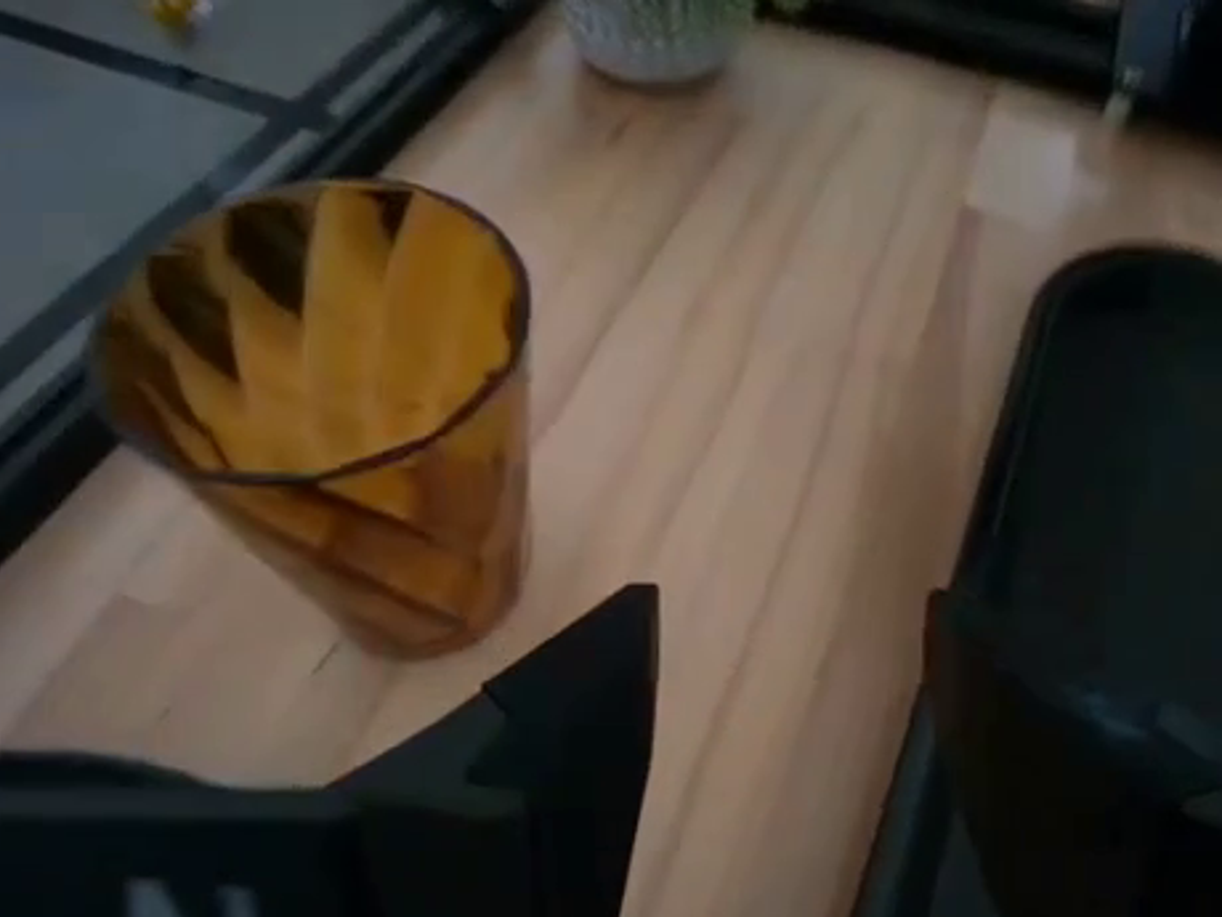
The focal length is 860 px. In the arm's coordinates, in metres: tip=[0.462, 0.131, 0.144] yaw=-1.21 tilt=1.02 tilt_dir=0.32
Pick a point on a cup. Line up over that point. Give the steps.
Cup: at (328, 400)
Spot straight below the gripper: (737, 908)
Offset right in the picture ≈ -0.114 m
Offset up in the picture ≈ 0.106 m
Picture right, in the arm's axes = (cos(yaw), sin(yaw)) = (cos(-1.21), sin(-1.21)) = (0.353, -0.936)
Picture up, in the arm's axes = (-sin(yaw), cos(yaw)) = (0.936, 0.353)
Move = offset right × picture right + offset up × picture up = -0.114 × (0.353, -0.936) + 0.106 × (0.936, 0.353) = (0.059, 0.144) m
Goal = tip + move = (0.462, 0.131) + (0.059, 0.144) = (0.521, 0.275) m
Length of the move = √(0.059² + 0.144²) = 0.156 m
Lined up before moving (within 0.02 m)? 0.156 ≥ 0.02, so no
